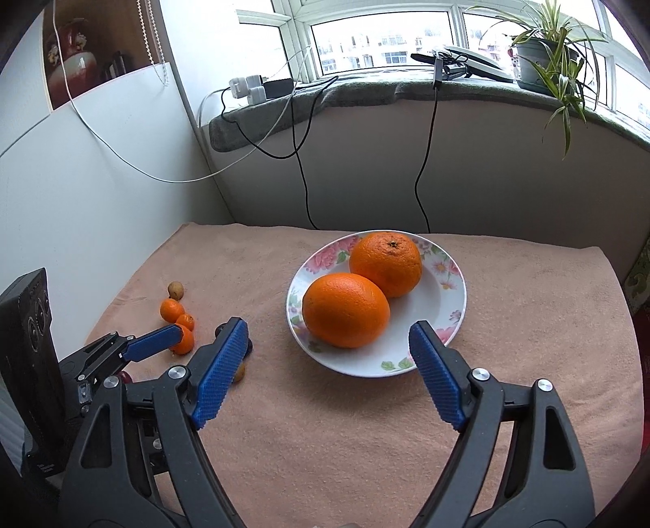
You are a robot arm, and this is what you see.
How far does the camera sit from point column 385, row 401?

18.0 centimetres.

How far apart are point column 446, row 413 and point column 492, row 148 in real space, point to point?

41.7 centimetres.

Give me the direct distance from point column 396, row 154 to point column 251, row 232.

28.3 centimetres.

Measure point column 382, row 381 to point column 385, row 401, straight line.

2.0 centimetres.

